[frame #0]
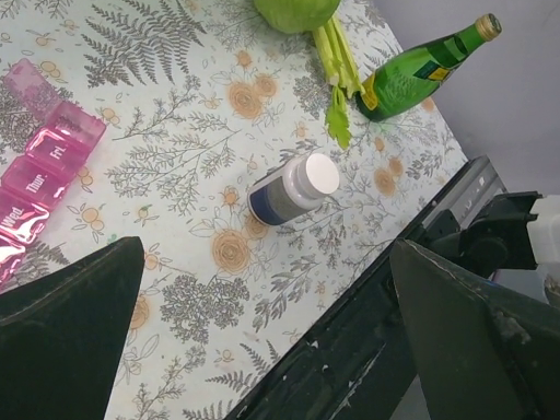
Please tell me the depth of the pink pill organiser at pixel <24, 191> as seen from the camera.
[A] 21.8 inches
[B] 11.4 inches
B
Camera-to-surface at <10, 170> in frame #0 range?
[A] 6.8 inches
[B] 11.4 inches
B
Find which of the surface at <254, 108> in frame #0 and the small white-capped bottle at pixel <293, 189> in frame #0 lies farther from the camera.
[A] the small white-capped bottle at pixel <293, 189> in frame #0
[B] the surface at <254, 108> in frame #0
B
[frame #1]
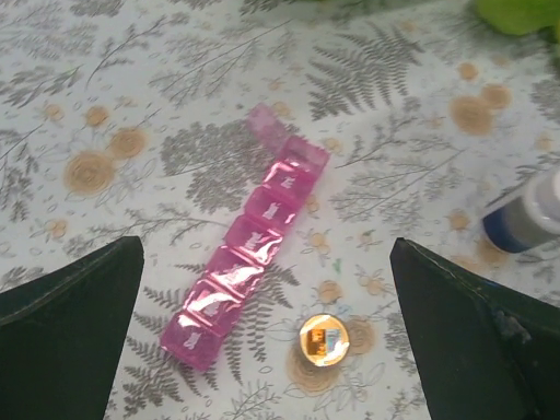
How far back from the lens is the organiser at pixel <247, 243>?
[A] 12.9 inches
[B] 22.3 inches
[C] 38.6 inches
A
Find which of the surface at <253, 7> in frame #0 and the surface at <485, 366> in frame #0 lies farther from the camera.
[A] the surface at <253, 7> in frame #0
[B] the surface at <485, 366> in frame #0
A
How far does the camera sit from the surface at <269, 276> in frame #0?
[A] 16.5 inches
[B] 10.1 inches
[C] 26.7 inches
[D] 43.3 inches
A
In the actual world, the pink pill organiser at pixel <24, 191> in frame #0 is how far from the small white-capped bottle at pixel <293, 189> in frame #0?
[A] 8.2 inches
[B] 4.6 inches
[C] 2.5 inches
A
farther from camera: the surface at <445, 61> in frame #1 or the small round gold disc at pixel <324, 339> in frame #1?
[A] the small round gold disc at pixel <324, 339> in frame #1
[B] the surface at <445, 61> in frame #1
B
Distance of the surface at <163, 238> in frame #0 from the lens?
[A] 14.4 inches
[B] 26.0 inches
A
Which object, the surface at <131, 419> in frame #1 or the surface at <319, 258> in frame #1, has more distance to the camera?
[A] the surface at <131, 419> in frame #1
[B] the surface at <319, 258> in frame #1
B
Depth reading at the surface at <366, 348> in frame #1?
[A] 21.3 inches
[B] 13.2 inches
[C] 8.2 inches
B
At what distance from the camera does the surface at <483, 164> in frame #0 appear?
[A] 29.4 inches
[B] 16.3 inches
A
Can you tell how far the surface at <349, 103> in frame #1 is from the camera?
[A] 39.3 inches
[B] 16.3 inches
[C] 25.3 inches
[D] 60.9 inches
B
